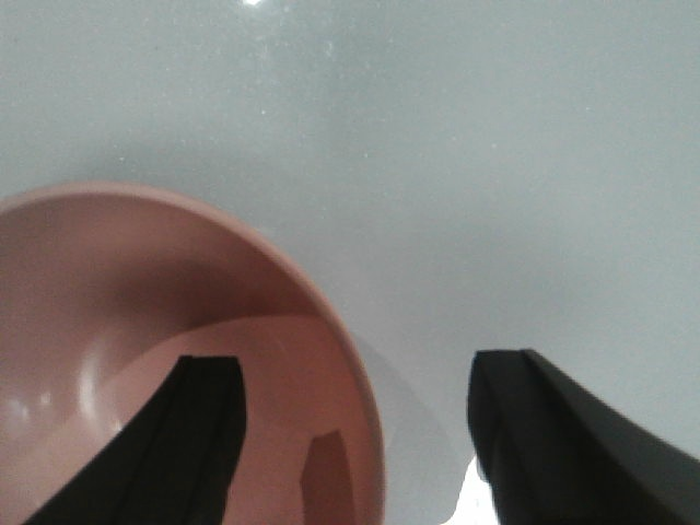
Point (x=483, y=452) nearer to the lens than point (x=627, y=155)? Write 1 for yes and 0 for no.

1

More than 10 cm between the camera and point (x=479, y=47)? Write 1 for yes and 0 for no.

1

How far does the camera sit from point (x=186, y=256)? Use centimeters. Digits only.

16.3

Along the viewing direction, how far away is point (x=238, y=219)? Use centimeters. Digits only.

19.2

Depth to point (x=254, y=365), please. Use centimeters. Digits only.

17.7

What is the depth value of point (x=326, y=333)? Use centimeters. Digits only.

16.7

Measure the straight-line distance from point (x=627, y=155) to point (x=186, y=256). Use centimeters. Digits only.

14.5

